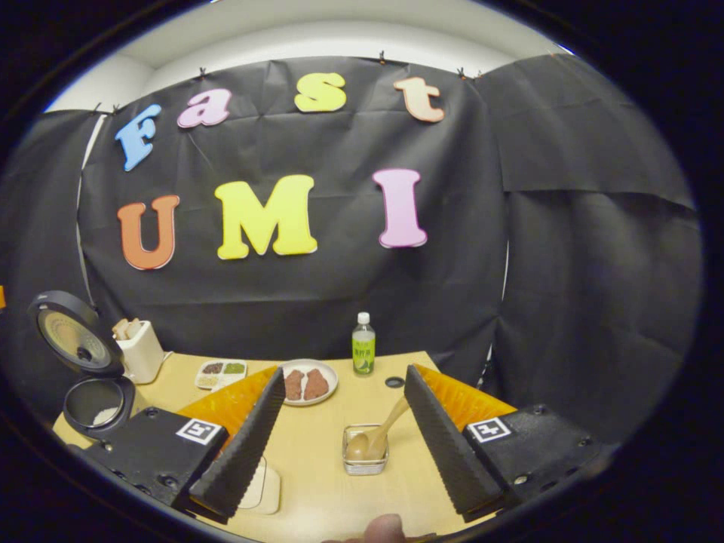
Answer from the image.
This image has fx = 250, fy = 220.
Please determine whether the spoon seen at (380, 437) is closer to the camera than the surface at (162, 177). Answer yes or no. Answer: yes
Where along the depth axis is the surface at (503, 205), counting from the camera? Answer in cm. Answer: 82.2
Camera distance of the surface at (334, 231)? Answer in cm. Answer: 78.6
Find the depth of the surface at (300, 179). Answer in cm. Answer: 74.0
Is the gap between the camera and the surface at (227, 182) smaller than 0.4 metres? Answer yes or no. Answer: no
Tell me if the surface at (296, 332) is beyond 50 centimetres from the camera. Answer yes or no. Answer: yes
